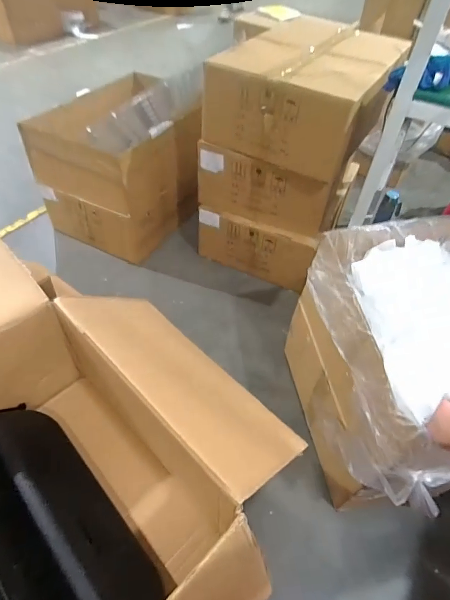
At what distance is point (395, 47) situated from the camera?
49.87 inches

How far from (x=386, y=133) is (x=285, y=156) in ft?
0.973

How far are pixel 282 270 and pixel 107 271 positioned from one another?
69.4cm

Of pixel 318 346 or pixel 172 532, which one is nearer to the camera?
pixel 172 532

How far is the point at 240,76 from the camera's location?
1.065 m

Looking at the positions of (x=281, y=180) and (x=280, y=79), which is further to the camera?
(x=281, y=180)

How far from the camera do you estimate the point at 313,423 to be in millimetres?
1095

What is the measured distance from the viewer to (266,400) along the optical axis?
4.100ft

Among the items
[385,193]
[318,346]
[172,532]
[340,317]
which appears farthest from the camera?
[385,193]

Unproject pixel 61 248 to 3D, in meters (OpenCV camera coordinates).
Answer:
(-0.638, -0.200, 1.478)

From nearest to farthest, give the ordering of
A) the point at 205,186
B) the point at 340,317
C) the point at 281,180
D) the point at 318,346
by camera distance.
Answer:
the point at 340,317
the point at 318,346
the point at 281,180
the point at 205,186

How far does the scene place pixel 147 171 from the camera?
1402mm

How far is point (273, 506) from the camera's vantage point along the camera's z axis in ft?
3.303

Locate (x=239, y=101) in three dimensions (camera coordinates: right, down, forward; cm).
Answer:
(4.2, -58.9, 112.3)

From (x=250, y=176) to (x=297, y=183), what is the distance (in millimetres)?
164

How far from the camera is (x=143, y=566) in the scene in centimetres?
66.4

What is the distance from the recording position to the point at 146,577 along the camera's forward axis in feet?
2.135

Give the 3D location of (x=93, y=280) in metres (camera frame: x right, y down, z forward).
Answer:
(-0.528, -0.077, 1.520)

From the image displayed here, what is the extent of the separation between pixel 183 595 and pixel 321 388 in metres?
0.629

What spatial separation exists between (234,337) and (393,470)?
74.3 centimetres

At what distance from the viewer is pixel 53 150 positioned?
53.82 inches

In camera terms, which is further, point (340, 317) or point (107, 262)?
point (107, 262)

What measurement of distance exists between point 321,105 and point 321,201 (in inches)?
12.55
